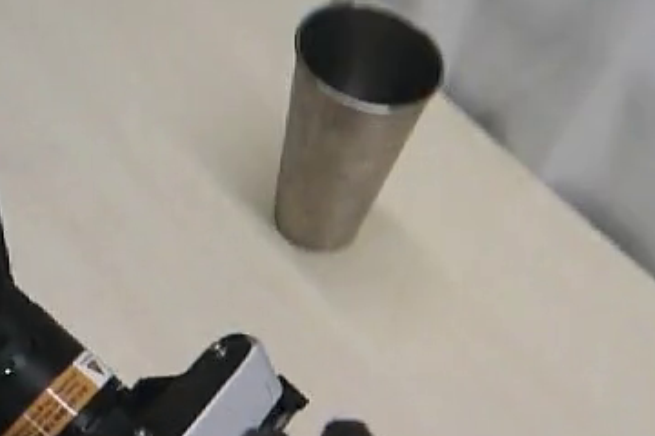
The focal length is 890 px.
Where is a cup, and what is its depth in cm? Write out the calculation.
Position in the image: (370, 68)
Opposite edges: (344, 246), (376, 6)
Size in the image = √((376 − 344)² + (246 − 6)²) = 242 px
Actual size ≈ 16.3 cm
Depth = focal length × actual size / size in the image = 890 × 16.3 / 242 = 59.9 cm
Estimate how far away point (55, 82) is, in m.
0.70
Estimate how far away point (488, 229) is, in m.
0.69
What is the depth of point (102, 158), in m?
0.66
